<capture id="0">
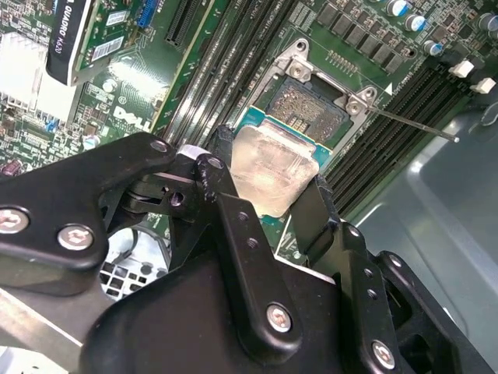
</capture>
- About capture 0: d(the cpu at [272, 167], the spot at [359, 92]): 99 millimetres.
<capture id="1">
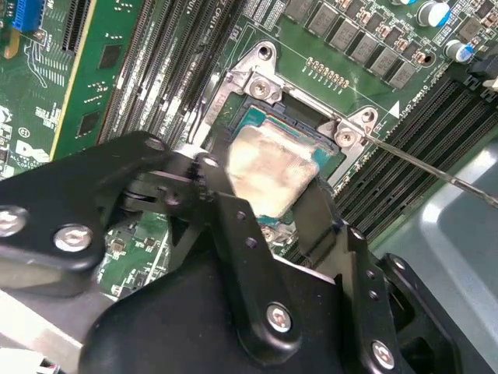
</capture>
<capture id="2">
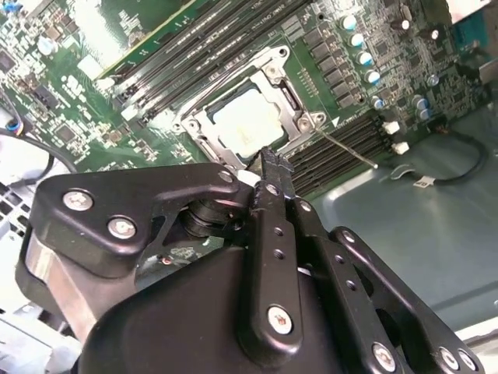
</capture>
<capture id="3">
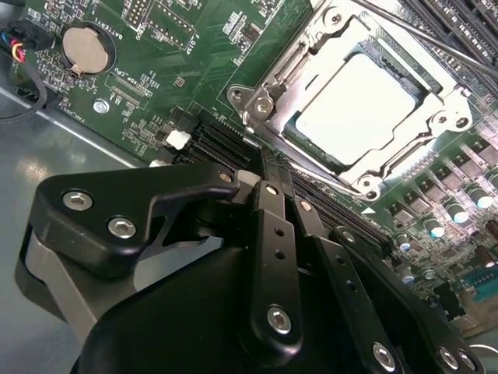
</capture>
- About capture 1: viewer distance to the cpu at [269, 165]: 143 millimetres.
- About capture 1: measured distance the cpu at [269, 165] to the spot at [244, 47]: 51 millimetres.
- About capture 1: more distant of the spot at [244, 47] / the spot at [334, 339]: The spot at [244, 47].
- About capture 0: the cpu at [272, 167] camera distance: 143 millimetres.
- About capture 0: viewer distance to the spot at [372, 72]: 194 millimetres.
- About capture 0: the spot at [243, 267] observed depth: 70 millimetres.
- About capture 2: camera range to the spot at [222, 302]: 68 millimetres.
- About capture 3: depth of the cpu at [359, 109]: 139 millimetres.
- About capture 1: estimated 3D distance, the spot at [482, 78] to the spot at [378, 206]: 76 millimetres.
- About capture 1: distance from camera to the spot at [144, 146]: 101 millimetres.
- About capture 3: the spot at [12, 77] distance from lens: 149 millimetres.
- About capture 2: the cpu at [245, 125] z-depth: 227 millimetres.
